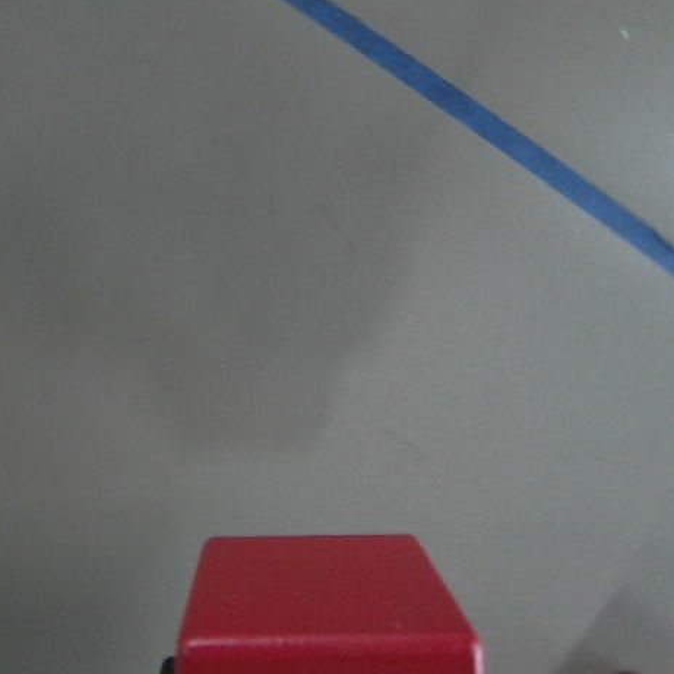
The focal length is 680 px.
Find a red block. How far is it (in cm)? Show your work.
Pixel: (312, 604)
Endpoints: (189, 604), (456, 604)
Apparent size = 456 - 189 = 267 px
Physical size ≈ 4.7 cm
Distance from the camera = focal length × physical size / apparent size = 680 × 4.7 / 267 = 12.0 cm
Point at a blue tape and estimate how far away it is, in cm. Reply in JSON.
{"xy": [665, 249], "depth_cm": 25.9}
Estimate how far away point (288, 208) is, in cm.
25.7
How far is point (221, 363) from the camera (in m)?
0.254
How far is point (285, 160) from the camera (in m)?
0.257
